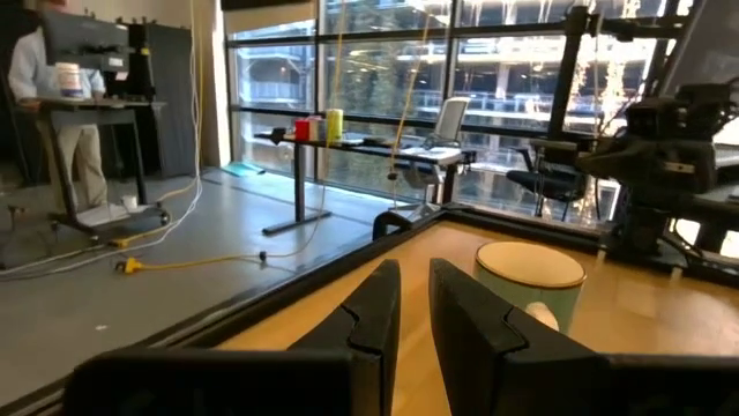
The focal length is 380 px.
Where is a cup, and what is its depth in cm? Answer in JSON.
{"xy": [529, 273], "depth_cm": 32.2}
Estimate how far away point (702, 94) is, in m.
0.505
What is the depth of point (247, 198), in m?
3.992
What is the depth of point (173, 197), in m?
3.838
